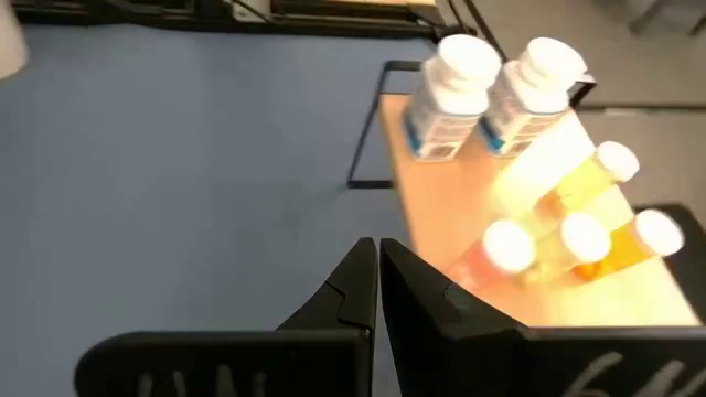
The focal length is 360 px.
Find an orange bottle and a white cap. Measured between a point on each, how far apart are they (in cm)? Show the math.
Orange bottle: at (648, 237), depth ≈ 20.4 cm
White cap: at (509, 244), depth ≈ 17.8 cm
Difference across the image ≈ 9.1 cm
Depth difference = 20.4 - 17.8 = 2.6 cm
Total distance = √(difference across the image² + depth difference²) = √(9.1² + 2.6²) = 9.5 cm
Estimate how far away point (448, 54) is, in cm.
22.0
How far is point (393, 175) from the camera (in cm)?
28.3
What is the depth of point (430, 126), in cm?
24.8
